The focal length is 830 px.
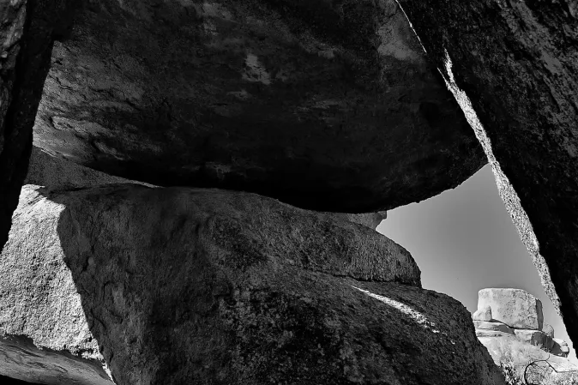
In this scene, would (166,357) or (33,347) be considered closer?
(166,357)

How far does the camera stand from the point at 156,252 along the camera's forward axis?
2438 millimetres

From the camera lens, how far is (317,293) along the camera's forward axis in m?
2.29

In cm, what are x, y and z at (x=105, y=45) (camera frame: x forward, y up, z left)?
(230, 41, 51)

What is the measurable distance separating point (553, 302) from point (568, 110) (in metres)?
0.64

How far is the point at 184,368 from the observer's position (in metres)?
2.16

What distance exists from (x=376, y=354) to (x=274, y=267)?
14.3 inches

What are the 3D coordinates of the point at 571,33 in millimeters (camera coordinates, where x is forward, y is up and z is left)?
(1351, 248, -442)

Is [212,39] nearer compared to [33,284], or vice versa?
[212,39]

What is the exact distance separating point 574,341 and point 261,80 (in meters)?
1.10

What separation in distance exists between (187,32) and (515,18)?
3.39 feet

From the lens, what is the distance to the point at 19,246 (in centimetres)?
273

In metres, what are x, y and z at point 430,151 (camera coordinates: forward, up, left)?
(2.74, 0.13, -0.46)

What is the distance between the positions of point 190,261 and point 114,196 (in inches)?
19.8

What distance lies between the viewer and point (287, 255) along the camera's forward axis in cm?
244

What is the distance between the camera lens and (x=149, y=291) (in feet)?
7.80

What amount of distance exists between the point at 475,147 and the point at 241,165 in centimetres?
78

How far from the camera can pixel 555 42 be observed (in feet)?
4.59

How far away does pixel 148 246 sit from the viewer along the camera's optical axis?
2476 millimetres

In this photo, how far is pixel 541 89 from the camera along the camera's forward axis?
150 centimetres
